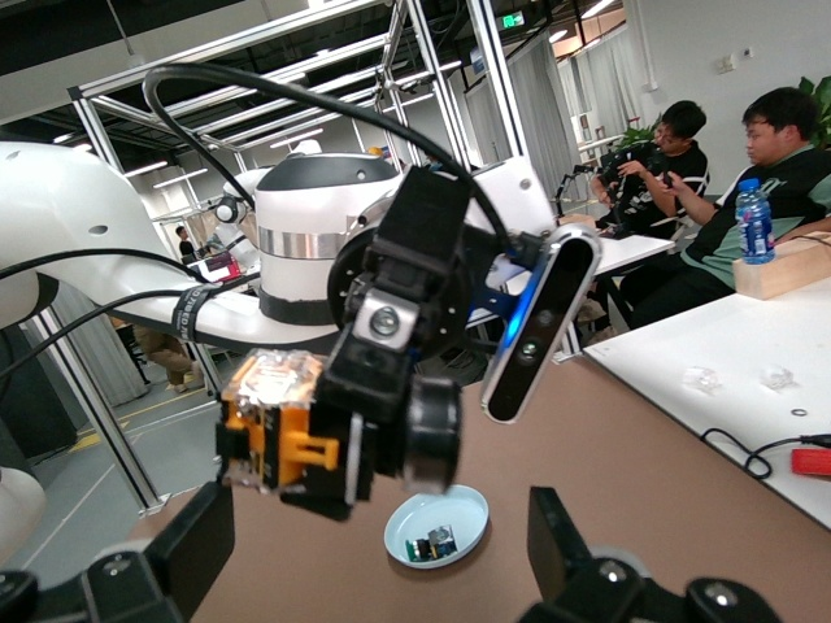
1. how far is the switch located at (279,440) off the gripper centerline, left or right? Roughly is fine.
It's 43 mm to the left.
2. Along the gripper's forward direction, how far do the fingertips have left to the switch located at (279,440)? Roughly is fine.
Approx. 34 mm.
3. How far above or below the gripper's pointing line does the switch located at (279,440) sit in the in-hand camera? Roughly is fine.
6 mm up.
